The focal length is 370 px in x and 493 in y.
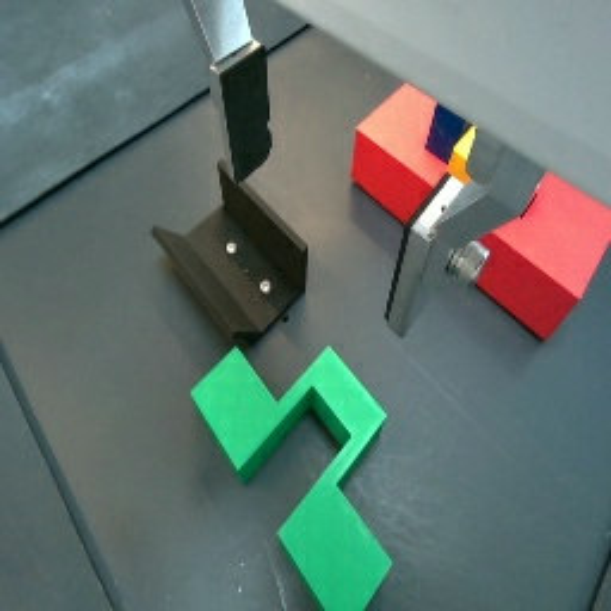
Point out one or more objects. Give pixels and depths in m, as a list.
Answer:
- fixture [235,263]: 0.364 m
- board [547,237]: 0.319 m

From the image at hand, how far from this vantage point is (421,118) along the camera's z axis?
1.276 feet

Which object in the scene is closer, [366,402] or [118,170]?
[366,402]

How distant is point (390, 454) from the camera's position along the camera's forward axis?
0.292 metres

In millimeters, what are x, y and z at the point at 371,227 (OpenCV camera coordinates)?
(77, -61, 395)

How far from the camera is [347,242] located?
387mm

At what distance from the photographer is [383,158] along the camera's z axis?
0.374m

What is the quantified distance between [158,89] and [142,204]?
0.130 meters

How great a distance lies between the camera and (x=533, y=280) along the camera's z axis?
313 millimetres

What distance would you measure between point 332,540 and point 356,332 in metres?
0.142

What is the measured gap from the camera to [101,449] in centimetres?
29.3

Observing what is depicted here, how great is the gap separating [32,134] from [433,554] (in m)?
0.488

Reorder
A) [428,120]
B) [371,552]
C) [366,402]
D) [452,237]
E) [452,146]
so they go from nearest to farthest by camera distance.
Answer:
[452,237] → [371,552] → [366,402] → [452,146] → [428,120]

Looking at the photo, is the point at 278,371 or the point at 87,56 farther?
the point at 87,56

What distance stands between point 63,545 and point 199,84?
1.356ft

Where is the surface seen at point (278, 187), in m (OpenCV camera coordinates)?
(-0.023, -0.100, 0.420)

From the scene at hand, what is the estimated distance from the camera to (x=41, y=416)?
304mm

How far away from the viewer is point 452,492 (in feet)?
0.918
